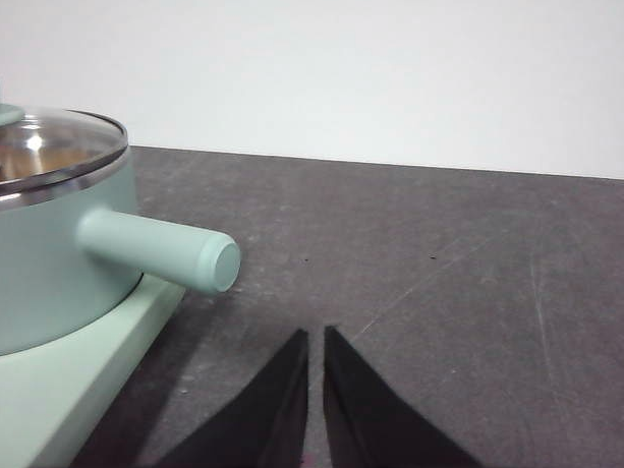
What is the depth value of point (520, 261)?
18.1 inches.

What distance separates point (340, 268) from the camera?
17.2 inches.

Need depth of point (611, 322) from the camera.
14.8 inches.

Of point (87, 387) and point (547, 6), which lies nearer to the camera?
Point (87, 387).

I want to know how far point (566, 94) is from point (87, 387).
27.1 inches.

